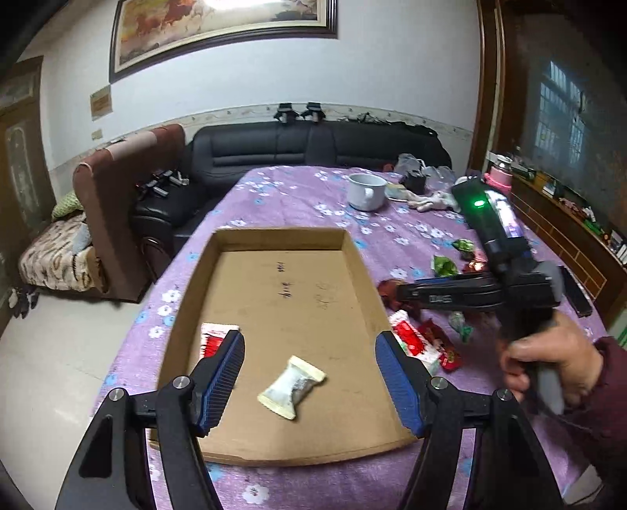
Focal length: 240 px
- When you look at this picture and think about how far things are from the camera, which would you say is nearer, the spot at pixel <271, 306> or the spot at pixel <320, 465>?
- the spot at pixel <320, 465>
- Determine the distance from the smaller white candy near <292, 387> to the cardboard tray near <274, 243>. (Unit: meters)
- 0.229 metres
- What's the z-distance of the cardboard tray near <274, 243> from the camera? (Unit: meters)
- 0.363 metres
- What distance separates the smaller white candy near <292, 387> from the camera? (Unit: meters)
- 0.183 metres
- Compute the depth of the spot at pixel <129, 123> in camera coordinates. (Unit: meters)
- 1.332 metres
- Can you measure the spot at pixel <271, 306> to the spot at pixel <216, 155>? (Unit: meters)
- 1.489 metres
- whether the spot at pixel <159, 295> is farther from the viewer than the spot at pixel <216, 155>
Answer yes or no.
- no
